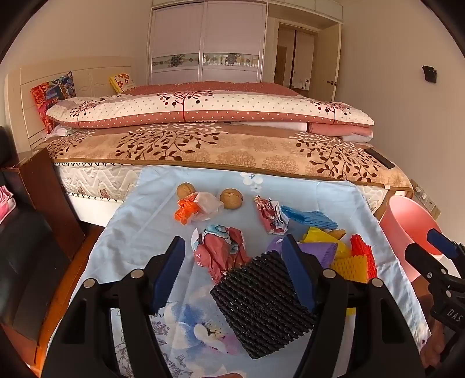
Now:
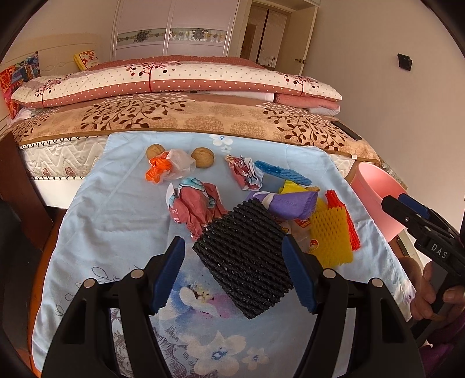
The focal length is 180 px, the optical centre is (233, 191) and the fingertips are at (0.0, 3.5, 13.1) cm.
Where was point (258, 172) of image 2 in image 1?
[284, 216]
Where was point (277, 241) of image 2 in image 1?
[289, 295]
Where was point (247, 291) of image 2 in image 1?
[254, 336]
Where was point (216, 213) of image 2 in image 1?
[238, 260]
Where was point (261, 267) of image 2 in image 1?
[270, 316]
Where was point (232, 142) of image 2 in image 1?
[262, 180]
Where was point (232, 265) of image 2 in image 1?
[244, 312]
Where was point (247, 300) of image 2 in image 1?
[253, 343]
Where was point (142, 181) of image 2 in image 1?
[171, 219]
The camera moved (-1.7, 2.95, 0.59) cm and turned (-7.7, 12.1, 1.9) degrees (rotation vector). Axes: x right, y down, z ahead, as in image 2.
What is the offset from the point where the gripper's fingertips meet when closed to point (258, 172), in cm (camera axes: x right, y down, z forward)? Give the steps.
Match in image 1: (284, 216)
Lens distortion: too large to triangulate
Depth by eye: about 27.3 cm
Right of the camera: about 3.9 cm
Down from the camera: about -3.0 cm
From the fingertips = (right, down, depth) - fingertips = (3.9, -3.0, 27.3) - (0.0, 3.5, 13.1) = (3.9, -6.5, 14.2) cm
Would the fingertips close on that exact spot? no
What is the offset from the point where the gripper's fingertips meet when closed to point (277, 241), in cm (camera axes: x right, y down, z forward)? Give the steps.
Match in image 1: (289, 295)
Lens distortion: too large to triangulate
Depth by eye: about 15.6 cm
Right of the camera: about 4.0 cm
Down from the camera: about 4.6 cm
From the fingertips = (right, down, depth) - fingertips = (4.0, 4.6, 15.6) - (0.0, 3.5, 13.1) = (4.0, 1.1, 2.5) cm
Would the fingertips close on that exact spot? no
